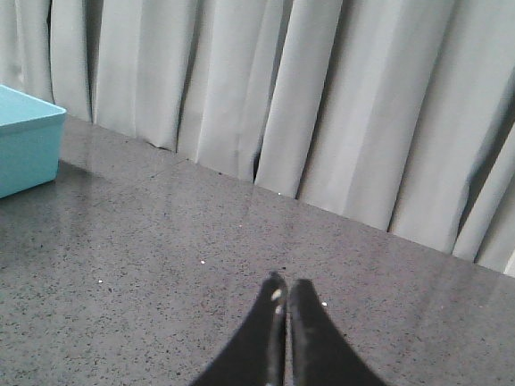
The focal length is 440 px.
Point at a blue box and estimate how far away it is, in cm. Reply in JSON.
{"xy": [30, 121], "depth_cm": 54.1}
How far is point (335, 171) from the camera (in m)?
0.73
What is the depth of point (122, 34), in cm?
75.2
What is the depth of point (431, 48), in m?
0.62
